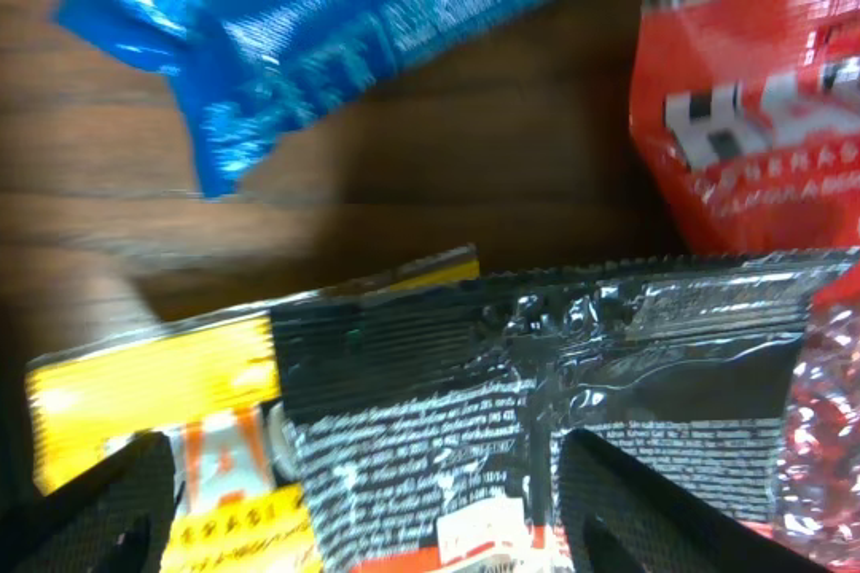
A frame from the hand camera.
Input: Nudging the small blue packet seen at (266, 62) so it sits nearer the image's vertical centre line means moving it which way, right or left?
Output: right
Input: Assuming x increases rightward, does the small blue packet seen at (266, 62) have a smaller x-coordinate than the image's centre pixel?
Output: yes
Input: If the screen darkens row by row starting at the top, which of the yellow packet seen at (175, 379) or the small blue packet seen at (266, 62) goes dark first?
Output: the small blue packet
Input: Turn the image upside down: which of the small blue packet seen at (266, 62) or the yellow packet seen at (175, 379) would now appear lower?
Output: the small blue packet
